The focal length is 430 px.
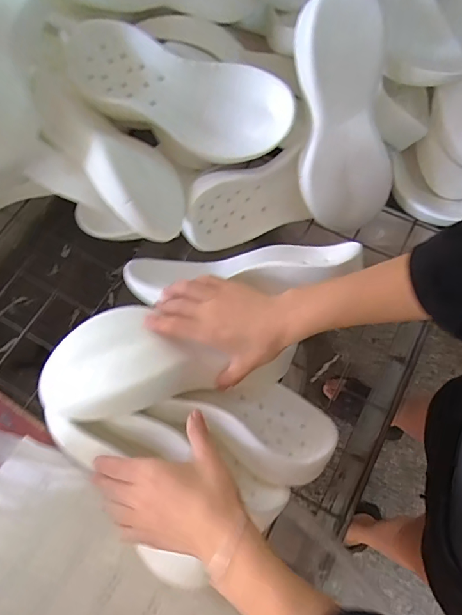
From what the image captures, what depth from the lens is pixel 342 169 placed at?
21.24 inches

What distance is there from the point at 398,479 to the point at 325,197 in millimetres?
960

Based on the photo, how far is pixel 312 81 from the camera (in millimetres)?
474

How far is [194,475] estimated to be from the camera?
346 mm

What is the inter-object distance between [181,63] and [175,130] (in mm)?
79

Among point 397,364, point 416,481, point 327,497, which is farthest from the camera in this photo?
point 416,481

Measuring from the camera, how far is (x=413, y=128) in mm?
541

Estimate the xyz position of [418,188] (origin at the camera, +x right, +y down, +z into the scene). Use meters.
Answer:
(0.250, -0.159, 0.569)

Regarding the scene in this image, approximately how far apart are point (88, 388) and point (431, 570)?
50.5 cm

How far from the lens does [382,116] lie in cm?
53.5

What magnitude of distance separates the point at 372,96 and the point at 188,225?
1.020ft

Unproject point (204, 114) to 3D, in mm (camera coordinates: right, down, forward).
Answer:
(-32, -235, 521)

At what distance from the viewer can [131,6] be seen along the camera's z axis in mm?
531

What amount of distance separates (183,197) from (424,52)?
34.3 cm

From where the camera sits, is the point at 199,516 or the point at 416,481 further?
the point at 416,481

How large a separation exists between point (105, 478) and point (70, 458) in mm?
61

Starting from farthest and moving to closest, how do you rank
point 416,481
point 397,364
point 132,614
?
point 416,481 > point 397,364 > point 132,614

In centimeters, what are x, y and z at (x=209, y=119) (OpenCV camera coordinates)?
(-2.6, -22.9, 52.1)

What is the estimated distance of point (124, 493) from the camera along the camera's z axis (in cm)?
36.5

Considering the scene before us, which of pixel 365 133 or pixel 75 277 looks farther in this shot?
pixel 75 277

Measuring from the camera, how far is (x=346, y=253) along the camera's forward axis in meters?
0.521

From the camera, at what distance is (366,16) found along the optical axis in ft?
1.522

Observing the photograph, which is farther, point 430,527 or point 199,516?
point 430,527
